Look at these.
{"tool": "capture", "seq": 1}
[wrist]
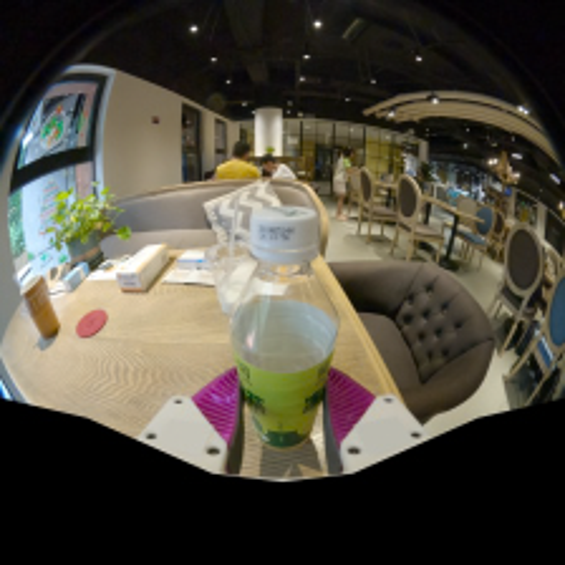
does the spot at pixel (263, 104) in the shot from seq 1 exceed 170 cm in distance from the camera yes
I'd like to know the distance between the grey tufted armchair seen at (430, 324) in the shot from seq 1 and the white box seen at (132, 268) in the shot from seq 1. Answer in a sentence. Between the grey tufted armchair seen at (430, 324) in the shot from seq 1 and the white box seen at (132, 268) in the shot from seq 1, the distance is 84.8 cm.
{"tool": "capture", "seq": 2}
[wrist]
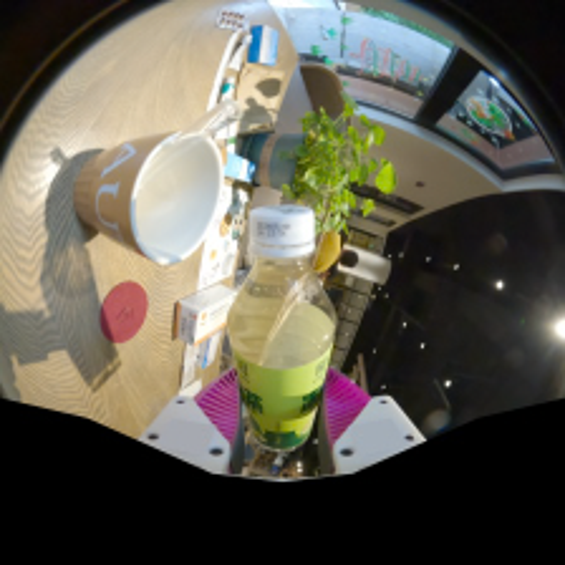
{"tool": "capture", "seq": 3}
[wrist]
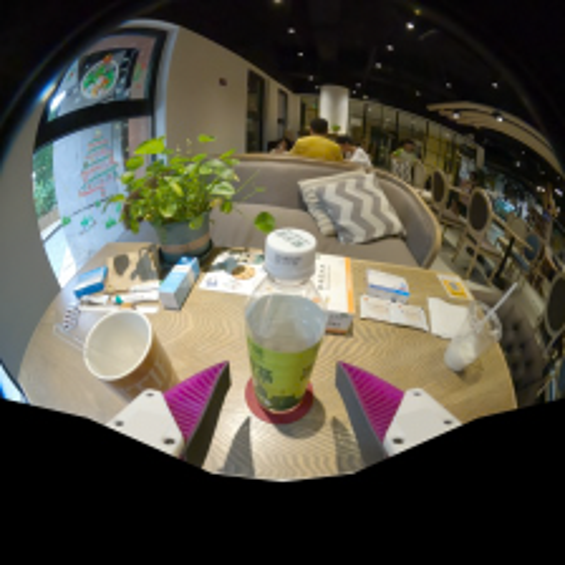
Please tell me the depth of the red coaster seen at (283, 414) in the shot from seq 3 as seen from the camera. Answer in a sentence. The distance from the camera to the red coaster seen at (283, 414) in the shot from seq 3 is 24.0 cm.
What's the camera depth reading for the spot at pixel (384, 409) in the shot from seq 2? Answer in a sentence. Looking through the camera, the spot at pixel (384, 409) in the shot from seq 2 is about 8.2 cm away.
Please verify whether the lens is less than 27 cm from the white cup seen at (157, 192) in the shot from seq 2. yes
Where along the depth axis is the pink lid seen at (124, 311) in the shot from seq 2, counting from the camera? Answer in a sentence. Measured from the camera, the pink lid seen at (124, 311) in the shot from seq 2 is 23.6 cm away.
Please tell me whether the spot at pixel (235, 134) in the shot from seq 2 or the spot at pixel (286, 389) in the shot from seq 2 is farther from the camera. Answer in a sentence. Ranking the spot at pixel (235, 134) in the shot from seq 2 and the spot at pixel (286, 389) in the shot from seq 2 by depth, the farther comes out as the spot at pixel (235, 134) in the shot from seq 2.
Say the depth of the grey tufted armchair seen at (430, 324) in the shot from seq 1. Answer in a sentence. Along the camera's viewing axis, the grey tufted armchair seen at (430, 324) in the shot from seq 1 is 58.9 cm out.
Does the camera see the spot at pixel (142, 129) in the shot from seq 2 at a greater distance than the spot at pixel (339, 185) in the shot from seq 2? no
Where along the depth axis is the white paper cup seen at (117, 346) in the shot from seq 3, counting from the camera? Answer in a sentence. From where the picture was taken, the white paper cup seen at (117, 346) in the shot from seq 3 is about 19.0 cm away.
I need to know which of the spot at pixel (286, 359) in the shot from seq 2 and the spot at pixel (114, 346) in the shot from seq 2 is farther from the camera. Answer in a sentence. Between the spot at pixel (286, 359) in the shot from seq 2 and the spot at pixel (114, 346) in the shot from seq 2, the object deeper in the scene is the spot at pixel (114, 346) in the shot from seq 2.
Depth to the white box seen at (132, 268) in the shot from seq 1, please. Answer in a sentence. The depth of the white box seen at (132, 268) in the shot from seq 1 is 40.6 cm.
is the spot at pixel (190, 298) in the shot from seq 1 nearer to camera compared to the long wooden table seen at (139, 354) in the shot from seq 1 no
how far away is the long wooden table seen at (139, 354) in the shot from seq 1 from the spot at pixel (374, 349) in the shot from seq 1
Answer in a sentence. distance from the spot at pixel (374, 349) in the shot from seq 1 to the long wooden table seen at (139, 354) in the shot from seq 1 is roughly 36.4 cm
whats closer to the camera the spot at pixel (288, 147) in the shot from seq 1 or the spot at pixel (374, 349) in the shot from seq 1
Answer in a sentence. The spot at pixel (288, 147) in the shot from seq 1 and the spot at pixel (374, 349) in the shot from seq 1 differ in depth, and the closer of them is the spot at pixel (374, 349) in the shot from seq 1.
